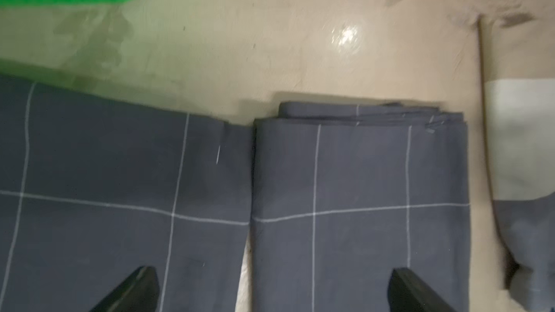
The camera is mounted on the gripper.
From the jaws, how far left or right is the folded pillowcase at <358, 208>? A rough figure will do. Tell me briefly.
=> Should be 0.07 m to the right.
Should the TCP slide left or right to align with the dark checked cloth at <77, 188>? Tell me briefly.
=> I'd say left.
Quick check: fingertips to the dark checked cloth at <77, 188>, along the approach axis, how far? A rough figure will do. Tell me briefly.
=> 0.07 m.
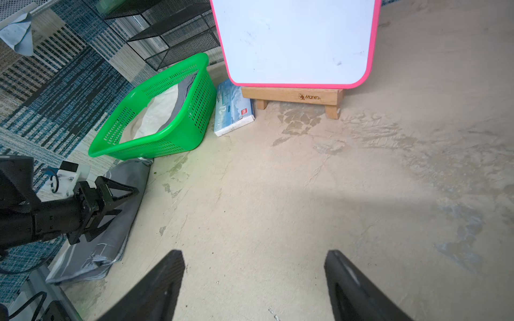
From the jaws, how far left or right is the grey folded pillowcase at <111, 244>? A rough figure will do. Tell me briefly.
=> Should be 0.30 m to the left.
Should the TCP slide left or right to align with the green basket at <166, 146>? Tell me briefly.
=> I'd say left.
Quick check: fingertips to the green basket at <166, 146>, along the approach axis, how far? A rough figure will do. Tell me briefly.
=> 0.32 m.
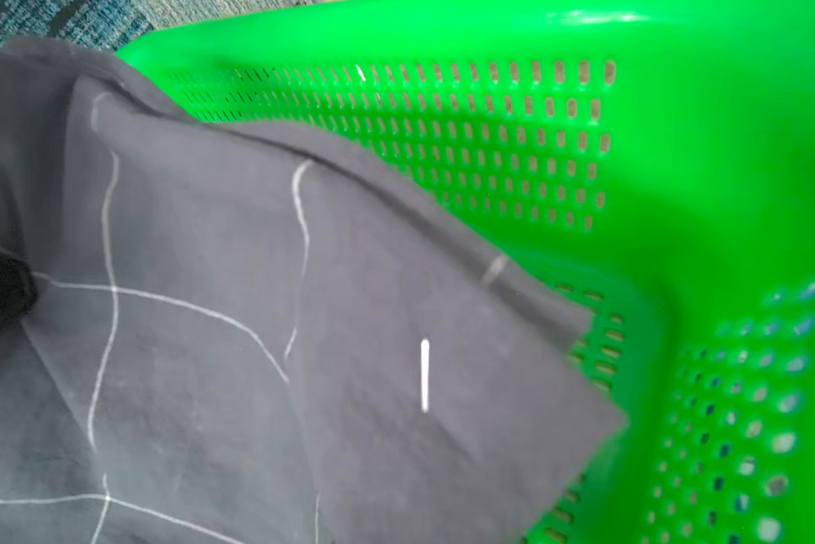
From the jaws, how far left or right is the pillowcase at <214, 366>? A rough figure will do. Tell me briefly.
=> Should be 0.05 m to the left.
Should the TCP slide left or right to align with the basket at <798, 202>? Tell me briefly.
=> I'd say right.
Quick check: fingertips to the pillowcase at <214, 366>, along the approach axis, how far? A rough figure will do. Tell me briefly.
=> 0.04 m.
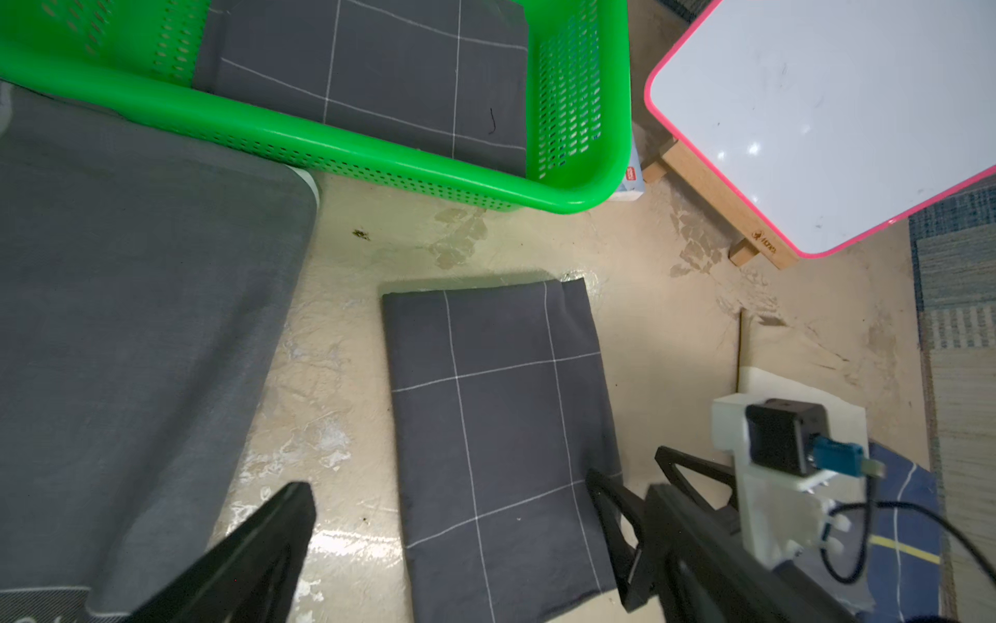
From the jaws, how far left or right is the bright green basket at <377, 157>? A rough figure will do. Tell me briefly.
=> Should be 0.06 m to the left.
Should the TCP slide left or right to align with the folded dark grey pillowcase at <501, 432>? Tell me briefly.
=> I'd say right.
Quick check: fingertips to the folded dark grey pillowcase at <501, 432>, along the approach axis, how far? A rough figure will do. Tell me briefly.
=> 0.14 m.
